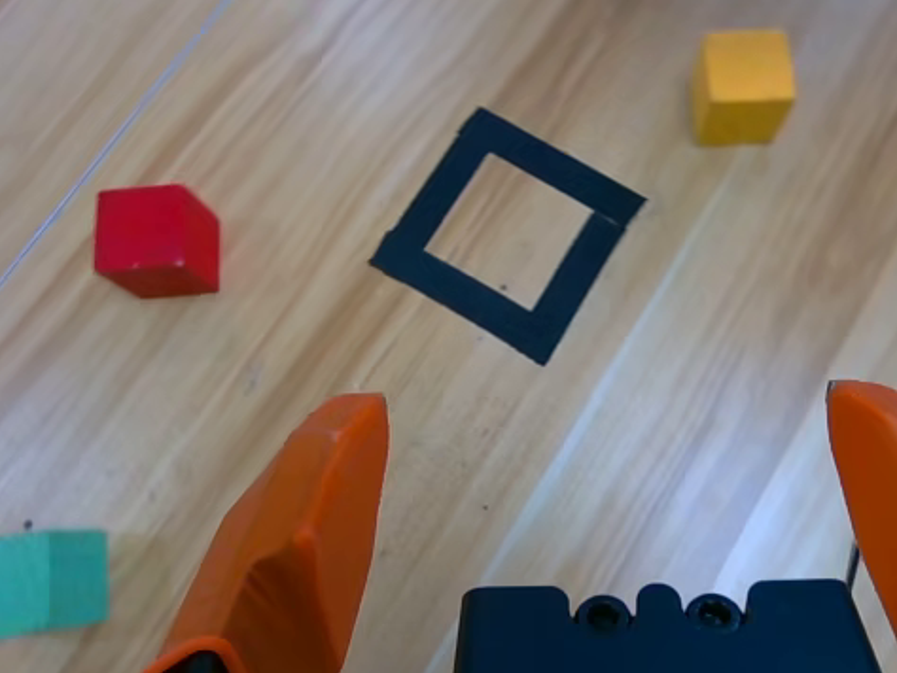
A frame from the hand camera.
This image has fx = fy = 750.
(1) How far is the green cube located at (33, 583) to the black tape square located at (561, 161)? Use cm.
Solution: Roughly 30.2 centimetres
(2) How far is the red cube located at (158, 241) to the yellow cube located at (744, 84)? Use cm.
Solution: Roughly 27.8 centimetres
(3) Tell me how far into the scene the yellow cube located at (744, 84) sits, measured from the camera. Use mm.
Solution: Roughly 349 millimetres
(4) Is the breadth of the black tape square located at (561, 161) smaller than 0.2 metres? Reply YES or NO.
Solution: YES
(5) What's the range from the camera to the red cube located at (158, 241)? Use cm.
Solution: Roughly 33.1 centimetres
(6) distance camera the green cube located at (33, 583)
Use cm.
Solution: Roughly 30.0 centimetres
